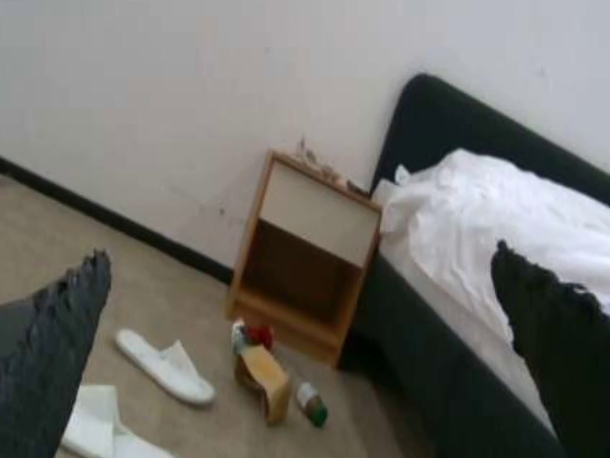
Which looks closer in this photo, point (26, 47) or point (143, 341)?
point (143, 341)

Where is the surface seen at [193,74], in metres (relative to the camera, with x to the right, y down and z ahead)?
(-0.416, -0.428, 1.724)

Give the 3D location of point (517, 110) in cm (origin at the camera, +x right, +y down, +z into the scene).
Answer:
(80.1, -33.3, 186.7)

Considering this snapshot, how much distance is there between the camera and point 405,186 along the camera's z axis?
1524 millimetres

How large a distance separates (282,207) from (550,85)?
111.2 centimetres

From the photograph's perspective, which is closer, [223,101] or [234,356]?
[234,356]

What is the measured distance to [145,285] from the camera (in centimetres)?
143.7

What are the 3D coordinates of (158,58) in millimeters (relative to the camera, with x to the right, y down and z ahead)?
(-541, -471, 1705)

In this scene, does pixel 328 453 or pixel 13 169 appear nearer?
pixel 328 453

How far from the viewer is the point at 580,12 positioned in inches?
71.96

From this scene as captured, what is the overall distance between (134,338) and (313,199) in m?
0.668

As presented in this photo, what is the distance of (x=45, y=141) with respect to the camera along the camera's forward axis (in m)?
1.681

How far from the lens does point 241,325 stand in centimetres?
140.6

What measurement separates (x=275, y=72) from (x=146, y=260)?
70.2cm

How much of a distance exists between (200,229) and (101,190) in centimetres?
39.2

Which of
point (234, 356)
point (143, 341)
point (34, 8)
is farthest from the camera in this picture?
point (34, 8)

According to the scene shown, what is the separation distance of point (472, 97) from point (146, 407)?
1448 mm

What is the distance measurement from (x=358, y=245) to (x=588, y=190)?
99.3 cm

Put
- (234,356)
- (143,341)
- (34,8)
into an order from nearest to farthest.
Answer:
(143,341) < (234,356) < (34,8)

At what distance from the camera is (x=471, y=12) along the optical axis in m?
1.793

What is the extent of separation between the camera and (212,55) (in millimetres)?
1725

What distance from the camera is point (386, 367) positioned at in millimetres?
1766

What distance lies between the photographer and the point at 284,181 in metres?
1.490
